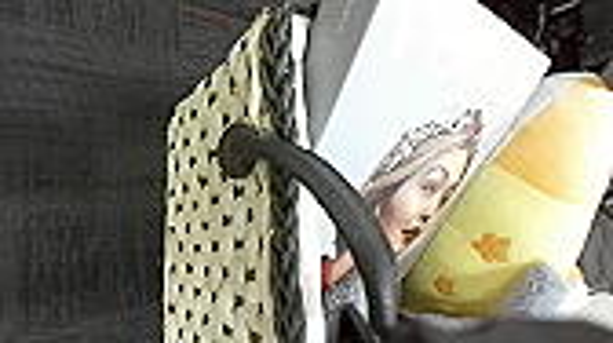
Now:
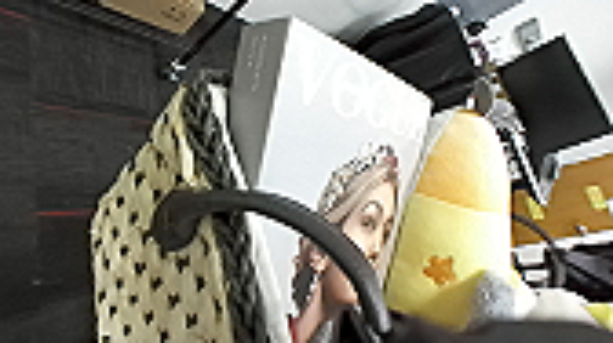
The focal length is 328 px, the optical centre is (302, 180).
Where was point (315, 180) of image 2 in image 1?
moved
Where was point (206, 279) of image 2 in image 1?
moved
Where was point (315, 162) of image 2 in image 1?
moved
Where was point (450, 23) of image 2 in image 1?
out of view
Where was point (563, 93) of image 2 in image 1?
out of view
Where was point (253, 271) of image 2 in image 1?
moved
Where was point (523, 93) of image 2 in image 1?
out of view
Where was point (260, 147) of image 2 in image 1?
moved
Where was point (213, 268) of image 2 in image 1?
moved
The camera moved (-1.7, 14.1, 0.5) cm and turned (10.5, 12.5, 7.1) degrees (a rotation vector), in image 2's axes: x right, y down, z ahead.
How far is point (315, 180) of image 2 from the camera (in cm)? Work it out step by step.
Match in image 1: it moved, so can't triangulate
Depth by eye: about 16.1 cm
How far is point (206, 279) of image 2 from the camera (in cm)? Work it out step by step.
Match in image 1: it moved, so can't triangulate
Depth by eye: about 13.9 cm
